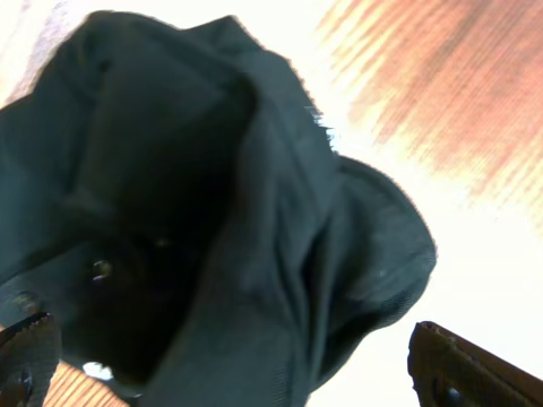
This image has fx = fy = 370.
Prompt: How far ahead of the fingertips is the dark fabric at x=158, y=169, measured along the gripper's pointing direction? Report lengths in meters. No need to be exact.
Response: Still 0.07 meters.

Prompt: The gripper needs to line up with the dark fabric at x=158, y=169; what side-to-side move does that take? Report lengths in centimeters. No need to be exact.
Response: My estimate is 3 centimeters to the left.

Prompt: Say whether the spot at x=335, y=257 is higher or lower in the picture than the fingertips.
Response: The spot at x=335, y=257 is higher in the picture.

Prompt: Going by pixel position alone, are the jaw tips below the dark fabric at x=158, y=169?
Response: Yes.

